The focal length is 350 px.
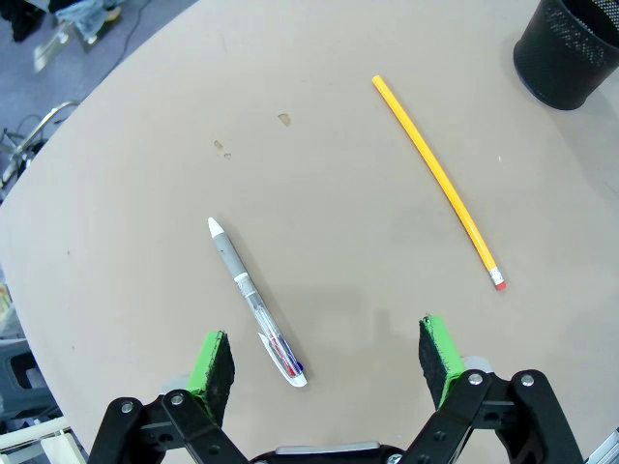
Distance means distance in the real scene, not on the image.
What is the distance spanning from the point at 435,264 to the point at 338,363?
10.0cm

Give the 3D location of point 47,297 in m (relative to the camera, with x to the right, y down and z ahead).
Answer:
(-0.277, 0.064, 0.294)

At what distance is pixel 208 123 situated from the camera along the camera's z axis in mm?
281

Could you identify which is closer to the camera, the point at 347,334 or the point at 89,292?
the point at 347,334

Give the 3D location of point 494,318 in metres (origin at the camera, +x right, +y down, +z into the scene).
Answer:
(0.135, 0.060, 0.226)

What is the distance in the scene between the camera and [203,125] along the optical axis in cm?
28.2

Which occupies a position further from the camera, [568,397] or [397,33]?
[397,33]

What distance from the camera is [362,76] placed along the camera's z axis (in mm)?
263

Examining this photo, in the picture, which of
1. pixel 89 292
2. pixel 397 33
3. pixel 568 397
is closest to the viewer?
pixel 568 397

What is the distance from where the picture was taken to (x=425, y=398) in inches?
8.99

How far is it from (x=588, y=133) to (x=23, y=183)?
1.959ft

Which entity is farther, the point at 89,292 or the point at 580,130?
the point at 89,292

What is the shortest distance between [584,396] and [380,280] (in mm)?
209

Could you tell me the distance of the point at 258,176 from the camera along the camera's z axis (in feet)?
0.88

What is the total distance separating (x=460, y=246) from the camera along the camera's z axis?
236 mm

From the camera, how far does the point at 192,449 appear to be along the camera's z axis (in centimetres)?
7.5

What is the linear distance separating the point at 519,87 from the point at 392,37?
0.387 feet

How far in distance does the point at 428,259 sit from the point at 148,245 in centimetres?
22.6

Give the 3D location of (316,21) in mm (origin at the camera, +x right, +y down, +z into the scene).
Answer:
(7, -195, 276)

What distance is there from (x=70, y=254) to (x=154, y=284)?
11.3cm

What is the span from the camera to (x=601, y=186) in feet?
0.72

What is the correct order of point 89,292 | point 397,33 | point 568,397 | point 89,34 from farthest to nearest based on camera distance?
point 89,34, point 89,292, point 397,33, point 568,397

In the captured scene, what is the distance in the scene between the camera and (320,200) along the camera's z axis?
10.13 inches
